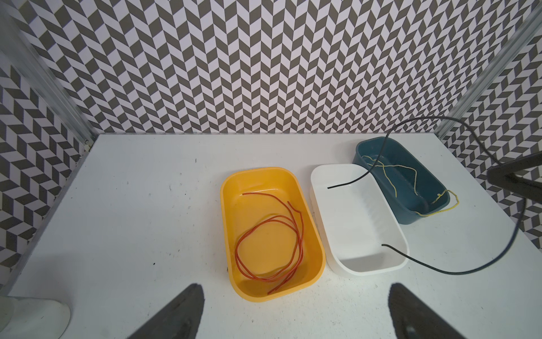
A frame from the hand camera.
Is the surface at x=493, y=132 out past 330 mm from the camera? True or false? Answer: true
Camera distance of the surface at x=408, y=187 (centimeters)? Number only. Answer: 57.7
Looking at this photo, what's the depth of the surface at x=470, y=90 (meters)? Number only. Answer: 0.670
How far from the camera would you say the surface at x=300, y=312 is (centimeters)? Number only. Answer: 34.1
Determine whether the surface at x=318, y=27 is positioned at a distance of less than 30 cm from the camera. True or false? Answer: false
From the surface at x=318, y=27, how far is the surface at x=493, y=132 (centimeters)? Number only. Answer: 66.2
